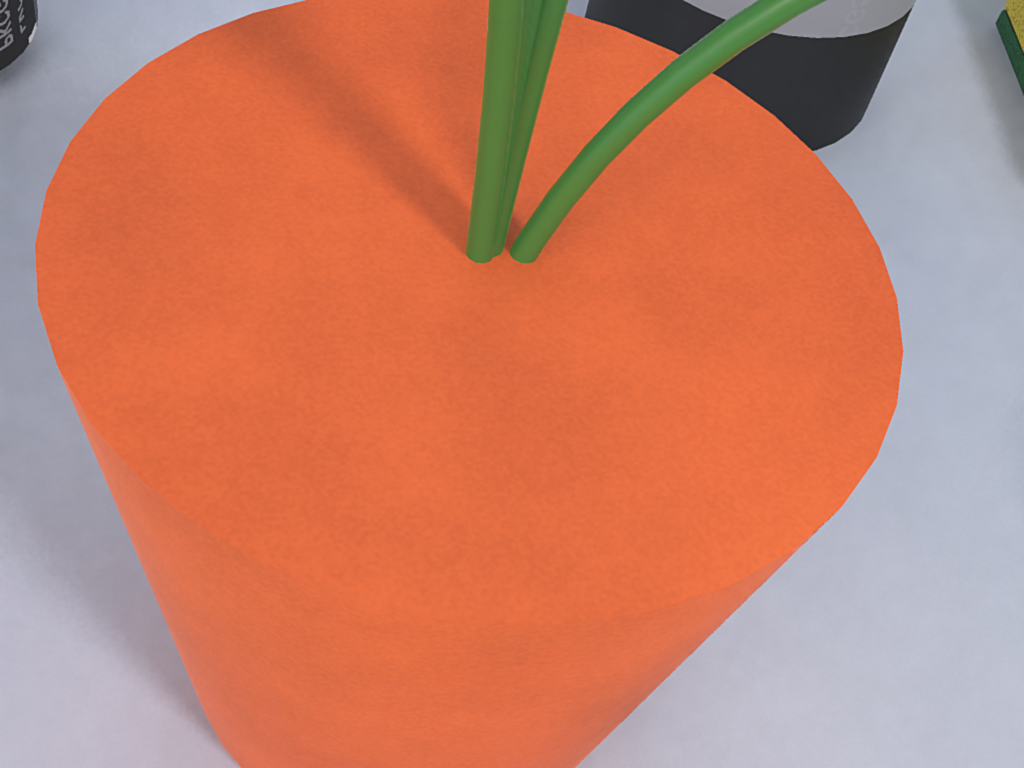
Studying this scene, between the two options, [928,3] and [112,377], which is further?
[928,3]

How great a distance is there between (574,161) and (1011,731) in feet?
0.553

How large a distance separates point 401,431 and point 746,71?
22.6 centimetres

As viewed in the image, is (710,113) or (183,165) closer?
(183,165)

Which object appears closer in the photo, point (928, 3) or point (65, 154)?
point (65, 154)

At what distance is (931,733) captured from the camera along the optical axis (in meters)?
0.273

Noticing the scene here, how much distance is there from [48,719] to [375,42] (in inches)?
5.22

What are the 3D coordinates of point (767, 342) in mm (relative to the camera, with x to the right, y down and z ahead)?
(34, -6, 186)

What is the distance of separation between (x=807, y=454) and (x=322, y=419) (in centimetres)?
6.1

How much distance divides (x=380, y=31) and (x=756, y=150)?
0.062 m

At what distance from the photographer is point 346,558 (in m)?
0.153

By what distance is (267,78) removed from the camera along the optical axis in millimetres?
204

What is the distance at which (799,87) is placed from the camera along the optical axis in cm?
36.5

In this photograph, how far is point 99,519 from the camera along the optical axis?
0.274 metres

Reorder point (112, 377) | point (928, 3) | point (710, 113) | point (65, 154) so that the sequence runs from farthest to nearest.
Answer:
point (928, 3) > point (710, 113) > point (65, 154) > point (112, 377)

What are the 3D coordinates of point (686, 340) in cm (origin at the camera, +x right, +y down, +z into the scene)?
(2.3, -0.6, 18.4)

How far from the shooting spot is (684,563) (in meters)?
0.160

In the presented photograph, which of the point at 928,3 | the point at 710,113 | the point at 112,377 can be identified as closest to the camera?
the point at 112,377

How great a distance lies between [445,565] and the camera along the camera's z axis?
155 mm

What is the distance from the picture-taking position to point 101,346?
16.7 cm

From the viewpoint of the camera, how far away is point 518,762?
0.206 m

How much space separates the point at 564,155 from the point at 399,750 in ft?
0.294

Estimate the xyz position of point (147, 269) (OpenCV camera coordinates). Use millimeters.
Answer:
(-47, -15, 176)
